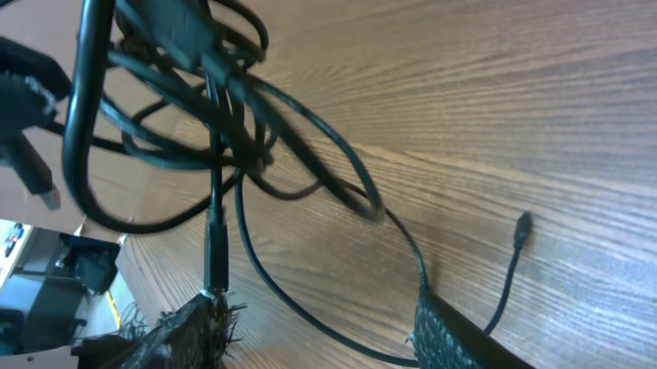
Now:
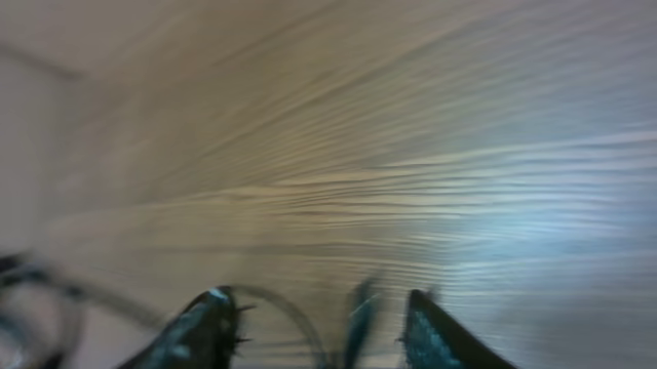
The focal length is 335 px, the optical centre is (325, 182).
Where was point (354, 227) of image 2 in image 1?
[485, 225]
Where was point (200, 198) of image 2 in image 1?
[323, 142]
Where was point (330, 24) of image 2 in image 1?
out of view
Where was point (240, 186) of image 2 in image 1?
[368, 143]
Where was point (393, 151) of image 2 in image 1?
[564, 161]
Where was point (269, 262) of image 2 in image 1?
[376, 226]
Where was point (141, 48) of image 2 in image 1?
out of view
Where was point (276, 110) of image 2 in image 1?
[432, 78]
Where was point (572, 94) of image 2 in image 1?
out of view
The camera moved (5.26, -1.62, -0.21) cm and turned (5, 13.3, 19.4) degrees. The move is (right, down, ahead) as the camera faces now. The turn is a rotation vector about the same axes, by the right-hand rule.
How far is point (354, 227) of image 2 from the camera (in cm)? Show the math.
Match in image 1: (485, 225)
Lens distortion: small
Corrected for the turn = (485, 225) rotated by (-5, -13.3, -19.4) degrees = (409, 211)
Parallax in x = 409 - 354 = 55 px
Pixels from centre = 409 - 325 = 84 px
Depth = (focal length * move right - pixels from centre * move ahead) / parallax = (335 * 5.26 - 84 * (-0.21)) / 55 = (1762.1 - (-17.64)) / 55 = 1779.74 / 55 = 32.4 cm
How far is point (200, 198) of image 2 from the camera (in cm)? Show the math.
Match in image 1: (323, 142)
Lens distortion: small
Corrected for the turn = (323, 142) rotated by (-5, -13.3, -19.4) degrees = (237, 187)
Parallax in x = 237 - 200 = 37 px
Pixels from centre = 237 - 325 = -88 px
Depth = (focal length * move right - pixels from centre * move ahead) / parallax = (335 * 5.26 - (-88) * (-0.21)) / 37 = (1762.1 - 18.48) / 37 = 1743.62 / 37 = 47.1 cm
